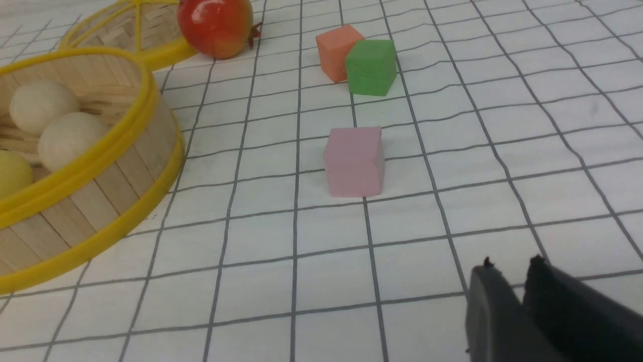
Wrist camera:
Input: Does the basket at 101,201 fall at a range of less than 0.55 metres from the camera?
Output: Yes.
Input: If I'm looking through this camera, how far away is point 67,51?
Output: 41.4 centimetres.
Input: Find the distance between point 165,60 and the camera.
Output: 52.3 centimetres.
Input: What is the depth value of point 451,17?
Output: 49.5 centimetres.
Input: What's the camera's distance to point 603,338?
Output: 8.1 centimetres.
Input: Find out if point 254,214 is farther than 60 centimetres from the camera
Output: No.
